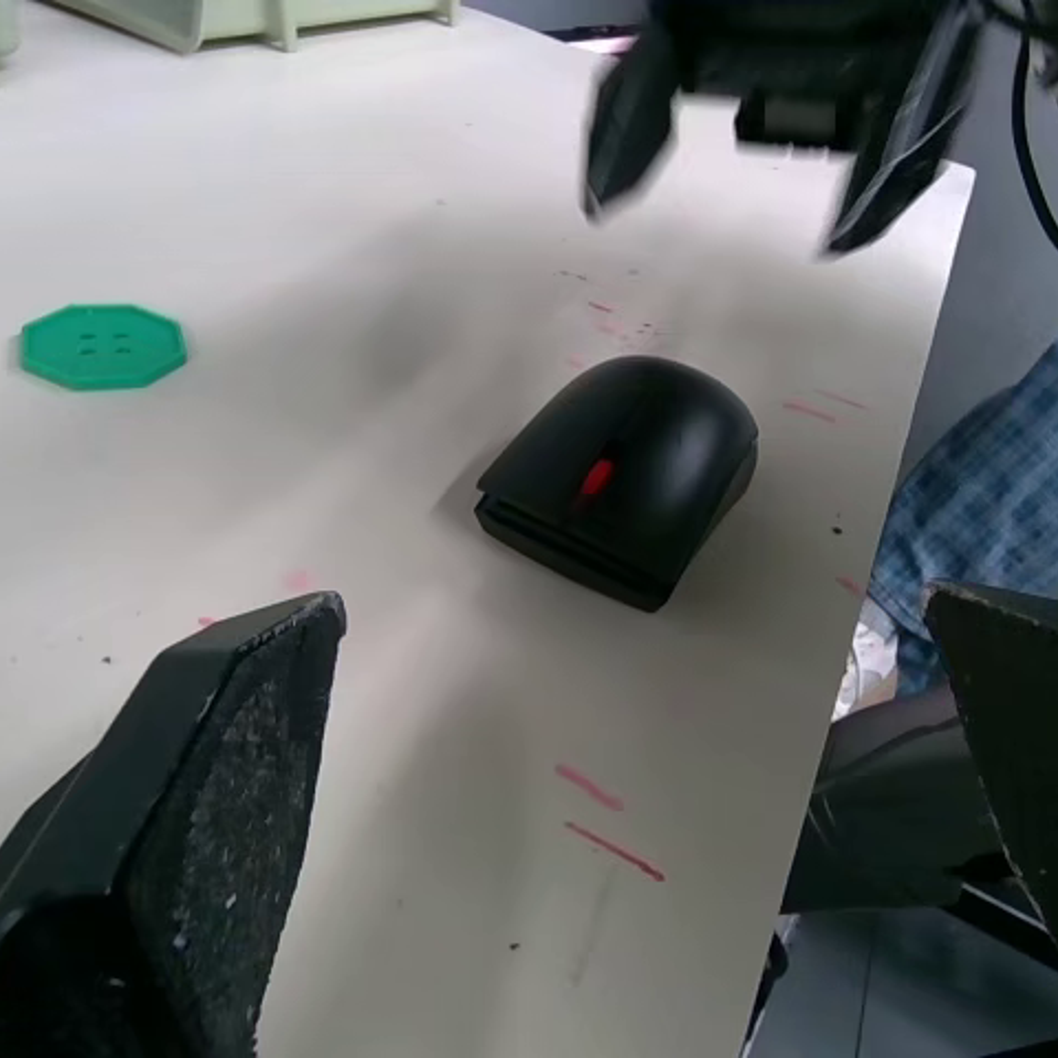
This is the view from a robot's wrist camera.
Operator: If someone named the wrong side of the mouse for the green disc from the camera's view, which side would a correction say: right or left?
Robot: left
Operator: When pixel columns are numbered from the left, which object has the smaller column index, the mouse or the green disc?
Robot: the green disc
